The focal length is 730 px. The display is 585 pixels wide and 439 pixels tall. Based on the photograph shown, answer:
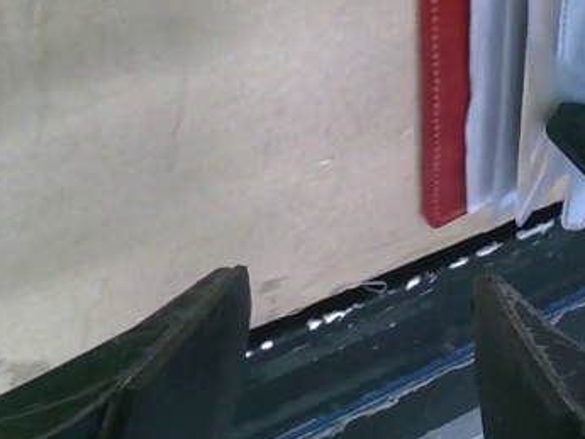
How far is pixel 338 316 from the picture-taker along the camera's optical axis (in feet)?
0.880

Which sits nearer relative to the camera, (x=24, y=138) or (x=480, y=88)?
(x=24, y=138)

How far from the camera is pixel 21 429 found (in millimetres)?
76

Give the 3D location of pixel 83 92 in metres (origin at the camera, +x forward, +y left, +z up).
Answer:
(0.175, 0.047, 0.030)

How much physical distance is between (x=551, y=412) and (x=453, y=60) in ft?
0.494

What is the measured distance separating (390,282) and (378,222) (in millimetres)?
34

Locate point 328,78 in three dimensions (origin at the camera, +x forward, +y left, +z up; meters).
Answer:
(0.200, -0.010, 0.039)

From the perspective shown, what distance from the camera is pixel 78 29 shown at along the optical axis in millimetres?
165

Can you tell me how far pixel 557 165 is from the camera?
25.4 cm

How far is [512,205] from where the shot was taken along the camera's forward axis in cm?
26.9

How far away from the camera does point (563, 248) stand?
0.302 metres

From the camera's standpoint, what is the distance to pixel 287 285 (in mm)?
251

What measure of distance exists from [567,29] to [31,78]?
0.149 meters

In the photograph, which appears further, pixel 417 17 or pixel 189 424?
pixel 417 17

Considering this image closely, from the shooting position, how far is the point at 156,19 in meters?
0.170

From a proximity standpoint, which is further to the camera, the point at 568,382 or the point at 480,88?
the point at 480,88

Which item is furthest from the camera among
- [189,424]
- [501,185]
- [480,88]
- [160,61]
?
[501,185]

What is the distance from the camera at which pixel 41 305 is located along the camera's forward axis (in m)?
0.213

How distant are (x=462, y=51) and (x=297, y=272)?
91 millimetres

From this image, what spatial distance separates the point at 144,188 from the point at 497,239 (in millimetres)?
146

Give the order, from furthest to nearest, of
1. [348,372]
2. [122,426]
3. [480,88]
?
1. [348,372]
2. [480,88]
3. [122,426]

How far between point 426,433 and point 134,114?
9.09 inches

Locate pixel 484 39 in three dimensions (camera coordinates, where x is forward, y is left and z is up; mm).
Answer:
(207, -57, 53)
